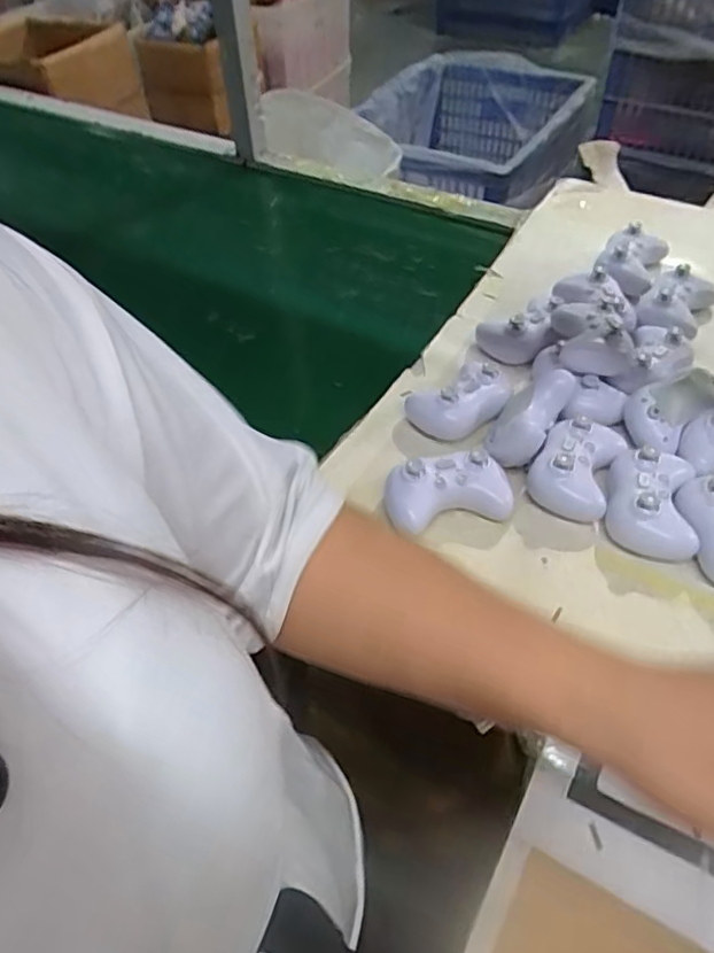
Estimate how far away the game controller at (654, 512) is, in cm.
56.0
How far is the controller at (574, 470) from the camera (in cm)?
59.2
